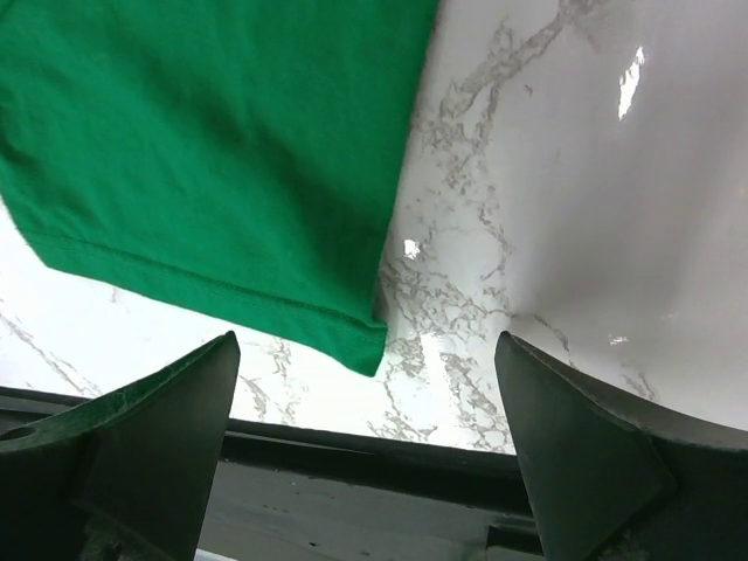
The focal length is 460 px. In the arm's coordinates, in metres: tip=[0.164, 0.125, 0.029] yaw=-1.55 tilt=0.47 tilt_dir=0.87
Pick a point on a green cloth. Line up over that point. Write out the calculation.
Green cloth: pixel (201, 151)
Where the gripper would land: (387, 309)
Gap right in the image ≈ -0.067 m
Gap up in the image ≈ 0.051 m
Image right, in the arm's axes = (cos(yaw), sin(yaw)) = (cos(-1.55), sin(-1.55)) = (0.021, -1.000)
Image up, in the arm's axes = (-sin(yaw), cos(yaw)) = (1.000, 0.021)
Move = gap right × image right + gap up × image up = -0.067 × (0.021, -1.000) + 0.051 × (1.000, 0.021) = (0.050, 0.068) m
Goal = tip + move = (0.164, 0.125) + (0.050, 0.068) = (0.214, 0.193) m
Length of the move = √(0.050² + 0.068²) = 0.084 m
Lined up before the move (within 0.02 m)? 0.084 ≥ 0.02, so no
